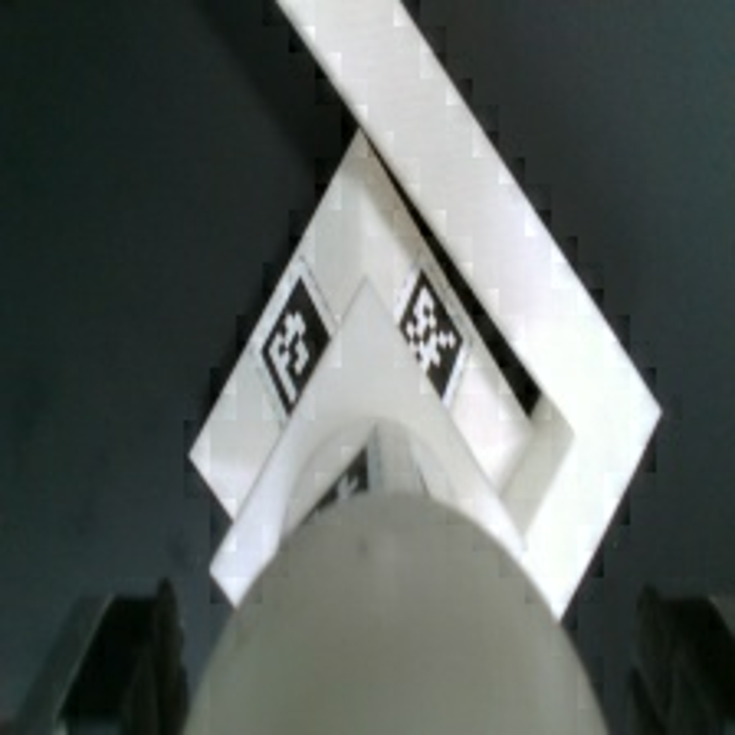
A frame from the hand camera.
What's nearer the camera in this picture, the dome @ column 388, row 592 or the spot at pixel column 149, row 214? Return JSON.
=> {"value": "dome @ column 388, row 592"}
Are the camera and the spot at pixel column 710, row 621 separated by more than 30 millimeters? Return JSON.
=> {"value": true}
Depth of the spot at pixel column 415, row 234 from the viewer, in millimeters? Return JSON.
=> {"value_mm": 167}
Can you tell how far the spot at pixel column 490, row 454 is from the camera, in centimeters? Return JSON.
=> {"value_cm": 17.7}
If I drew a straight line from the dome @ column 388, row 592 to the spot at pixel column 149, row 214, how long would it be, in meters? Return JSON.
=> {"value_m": 0.142}
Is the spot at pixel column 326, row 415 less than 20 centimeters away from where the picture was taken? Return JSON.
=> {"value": true}
